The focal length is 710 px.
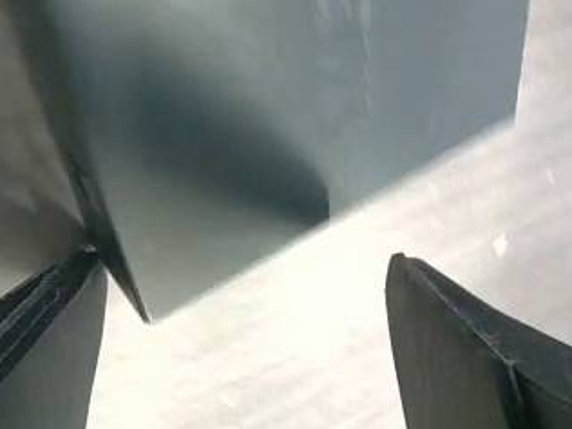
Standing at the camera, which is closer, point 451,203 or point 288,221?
point 288,221

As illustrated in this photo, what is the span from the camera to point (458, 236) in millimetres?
241

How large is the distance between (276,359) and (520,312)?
0.136 m

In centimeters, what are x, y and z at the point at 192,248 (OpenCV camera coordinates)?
(-1.7, 0.6, 13.1)

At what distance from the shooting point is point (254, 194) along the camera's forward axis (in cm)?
13.2

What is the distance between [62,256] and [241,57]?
6.3 cm

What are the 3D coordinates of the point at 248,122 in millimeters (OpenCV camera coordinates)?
(-6, -16, 122)

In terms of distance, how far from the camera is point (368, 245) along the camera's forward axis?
213 mm

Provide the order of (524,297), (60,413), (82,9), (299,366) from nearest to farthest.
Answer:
(82,9) → (60,413) → (299,366) → (524,297)

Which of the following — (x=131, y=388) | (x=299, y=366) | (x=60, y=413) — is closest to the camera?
(x=60, y=413)

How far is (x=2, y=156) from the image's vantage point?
128 millimetres

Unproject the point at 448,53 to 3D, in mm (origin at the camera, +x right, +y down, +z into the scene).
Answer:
(32, -32, 142)

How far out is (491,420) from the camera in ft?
0.282

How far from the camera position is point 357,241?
20.8cm

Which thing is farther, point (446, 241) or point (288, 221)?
point (446, 241)

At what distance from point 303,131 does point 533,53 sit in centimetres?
11.0

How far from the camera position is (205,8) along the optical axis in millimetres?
105

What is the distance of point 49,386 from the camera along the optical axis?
0.109m

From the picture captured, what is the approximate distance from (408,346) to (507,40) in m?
0.069

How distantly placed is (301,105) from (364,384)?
15.6 cm

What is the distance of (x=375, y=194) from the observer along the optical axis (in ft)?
0.504

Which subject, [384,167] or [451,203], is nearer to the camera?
[384,167]
